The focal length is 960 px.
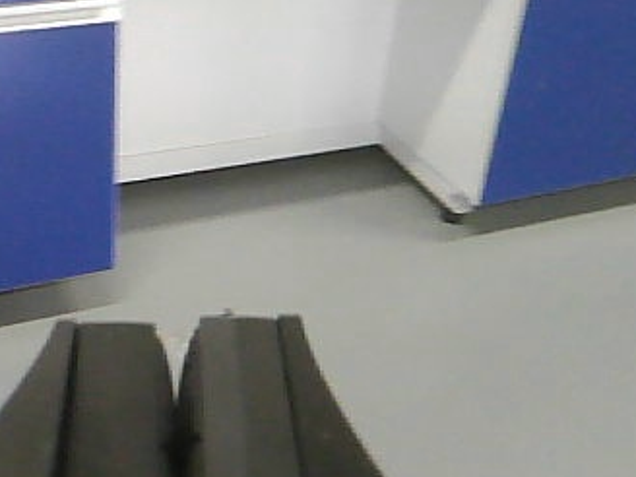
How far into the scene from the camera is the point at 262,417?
0.10m

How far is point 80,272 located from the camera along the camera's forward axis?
148.2 centimetres

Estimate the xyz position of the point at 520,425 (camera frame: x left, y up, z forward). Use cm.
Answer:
(-28.1, -26.1, 145.9)

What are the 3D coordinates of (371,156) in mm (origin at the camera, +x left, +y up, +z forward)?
(-114, 179, 2103)

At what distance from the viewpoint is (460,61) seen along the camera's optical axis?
1759 millimetres

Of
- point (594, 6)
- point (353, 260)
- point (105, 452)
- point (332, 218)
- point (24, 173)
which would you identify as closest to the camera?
point (105, 452)

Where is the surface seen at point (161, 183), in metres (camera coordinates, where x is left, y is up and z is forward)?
(0.313, 0.109, 1.913)

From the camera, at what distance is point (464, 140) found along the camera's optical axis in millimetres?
1797

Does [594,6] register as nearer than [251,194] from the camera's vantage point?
Yes

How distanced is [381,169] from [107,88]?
33.41 inches

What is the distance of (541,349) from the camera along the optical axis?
161.1 centimetres

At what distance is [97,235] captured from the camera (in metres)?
1.46

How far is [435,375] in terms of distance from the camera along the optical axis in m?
1.53

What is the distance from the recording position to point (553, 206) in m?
2.00

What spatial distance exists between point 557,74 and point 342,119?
1.541 ft

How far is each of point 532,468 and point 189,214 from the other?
76.9 cm

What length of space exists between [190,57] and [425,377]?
70.9cm

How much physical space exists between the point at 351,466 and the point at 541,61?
1.65 meters

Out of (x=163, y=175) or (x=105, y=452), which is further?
(x=163, y=175)

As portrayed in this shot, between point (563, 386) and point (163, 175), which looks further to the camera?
point (163, 175)

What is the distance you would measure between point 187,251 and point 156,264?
7.1 centimetres

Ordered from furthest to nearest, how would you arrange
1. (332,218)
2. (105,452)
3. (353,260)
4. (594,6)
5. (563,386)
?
(332,218) → (353,260) → (594,6) → (563,386) → (105,452)

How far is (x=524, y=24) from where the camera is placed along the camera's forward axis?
1.60 metres
